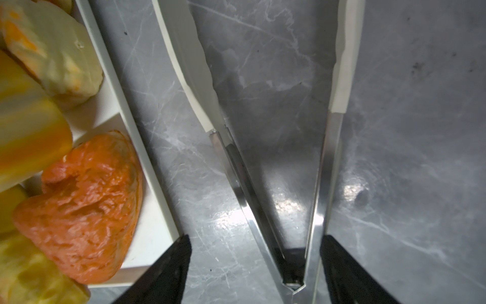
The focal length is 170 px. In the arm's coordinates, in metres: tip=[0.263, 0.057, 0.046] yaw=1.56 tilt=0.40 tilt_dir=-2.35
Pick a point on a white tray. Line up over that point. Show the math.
White tray: pixel (105, 114)
Spot straight below the gripper: (260, 223)
Gap right in the picture: about -0.140 m
Gap up in the picture: about 0.065 m
Picture right, in the arm's axes = (cos(yaw), sin(yaw)) = (cos(1.56), sin(1.56)) = (0.011, 1.000)
Picture up, in the arm's axes = (-sin(yaw), cos(yaw)) = (-1.000, 0.011)
Move = gap right * picture right + gap up * picture up = -0.140 * (0.011, 1.000) + 0.065 * (-1.000, 0.011) = (-0.067, -0.139) m
Goal = tip + move = (0.263, 0.057) + (-0.067, -0.139) = (0.196, -0.082) m
Distance to move = sqrt((-0.067)^2 + (-0.139)^2) = 0.154 m
Lined up before the move (within 0.02 m)? 0.154 >= 0.02, so no
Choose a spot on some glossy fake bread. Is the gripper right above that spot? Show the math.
Glossy fake bread: pixel (78, 221)
Spot straight below the gripper: (260, 223)
Gap right in the picture: about -0.115 m
Gap up in the picture: about 0.002 m
Picture right, in the arm's axes = (cos(yaw), sin(yaw)) = (cos(1.56), sin(1.56)) = (0.011, 1.000)
Picture up, in the arm's axes = (-sin(yaw), cos(yaw)) = (-1.000, 0.011)
Move = gap right * picture right + gap up * picture up = -0.115 * (0.011, 1.000) + 0.002 * (-1.000, 0.011) = (-0.003, -0.115) m
Goal = tip + move = (0.263, 0.057) + (-0.003, -0.115) = (0.260, -0.058) m
Distance to move = sqrt((-0.003)^2 + (-0.115)^2) = 0.115 m
Lined up (within 0.02 m)? 0.115 >= 0.02, so no
